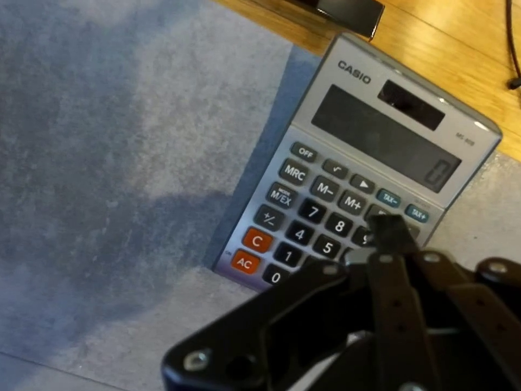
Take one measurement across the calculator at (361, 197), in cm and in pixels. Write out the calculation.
Real size ~ 10.3 cm
Opposite edges: (275, 147), (430, 237)
Size in pixels = sqrt((430 - 275)**2 + (237 - 147)**2) = 179 px
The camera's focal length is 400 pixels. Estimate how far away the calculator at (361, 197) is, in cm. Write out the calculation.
Distance from the camera = focal length * real size / size in pixels = 400 * 10.3 / 179 = 23.0 cm
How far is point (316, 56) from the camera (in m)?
0.219
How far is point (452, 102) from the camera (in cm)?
20.9
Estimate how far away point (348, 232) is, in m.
0.223
